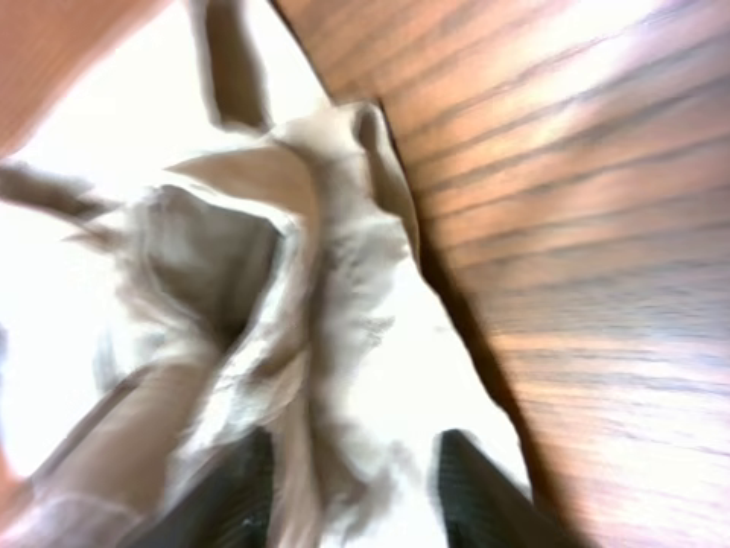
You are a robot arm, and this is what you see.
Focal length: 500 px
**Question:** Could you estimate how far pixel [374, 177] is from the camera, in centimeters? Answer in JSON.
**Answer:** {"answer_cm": 15.0}

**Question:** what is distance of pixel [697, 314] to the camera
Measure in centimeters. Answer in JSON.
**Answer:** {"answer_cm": 12.3}

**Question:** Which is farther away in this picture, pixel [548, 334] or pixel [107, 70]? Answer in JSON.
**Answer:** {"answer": "pixel [107, 70]"}

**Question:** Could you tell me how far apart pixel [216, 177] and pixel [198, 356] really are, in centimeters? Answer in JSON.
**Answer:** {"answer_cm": 5.6}

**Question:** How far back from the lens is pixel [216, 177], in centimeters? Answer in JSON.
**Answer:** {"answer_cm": 12.6}

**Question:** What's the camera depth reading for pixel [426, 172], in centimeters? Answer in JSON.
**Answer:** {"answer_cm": 14.8}

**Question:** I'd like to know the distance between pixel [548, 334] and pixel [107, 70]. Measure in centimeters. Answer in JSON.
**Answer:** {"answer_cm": 20.7}

